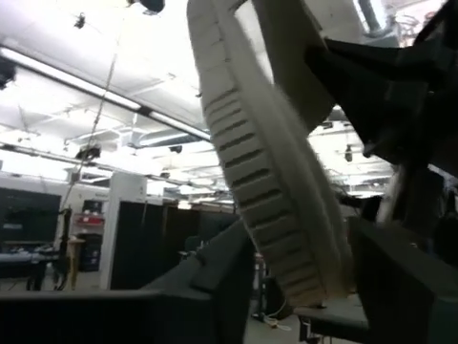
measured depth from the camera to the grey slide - 8.3 centimetres
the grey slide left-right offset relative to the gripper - left: 1.0 centimetres
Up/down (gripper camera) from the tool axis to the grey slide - up
